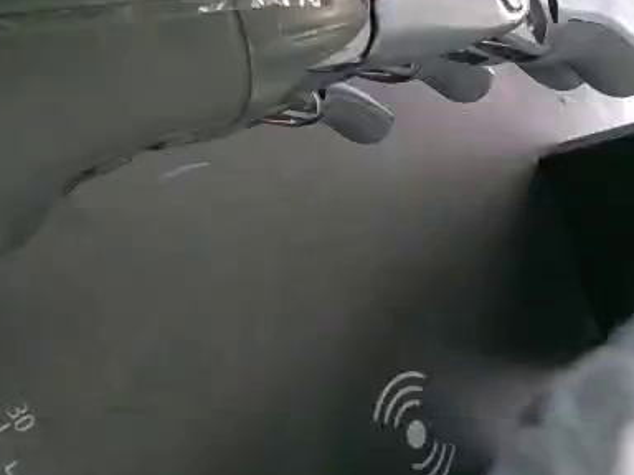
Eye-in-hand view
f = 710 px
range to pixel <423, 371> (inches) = 11.7
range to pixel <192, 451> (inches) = 8.8
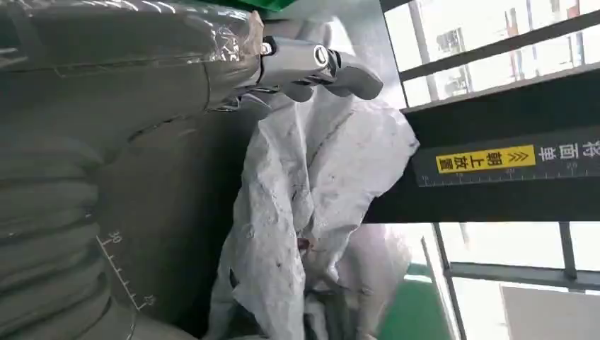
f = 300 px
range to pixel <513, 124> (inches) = 11.5
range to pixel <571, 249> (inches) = 79.8
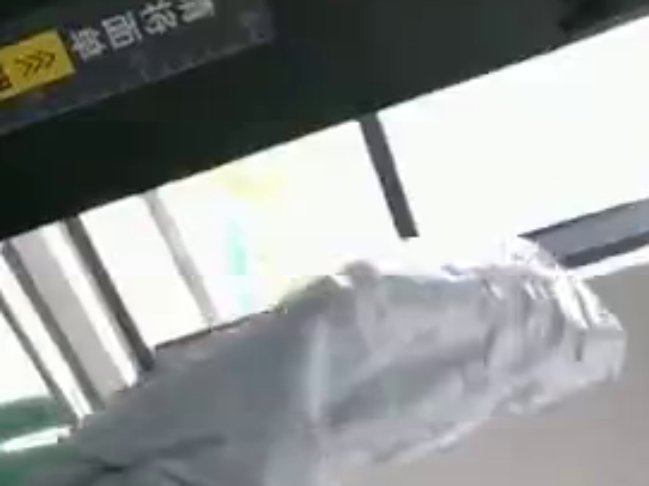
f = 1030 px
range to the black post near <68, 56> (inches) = 16.1
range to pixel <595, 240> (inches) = 109.7
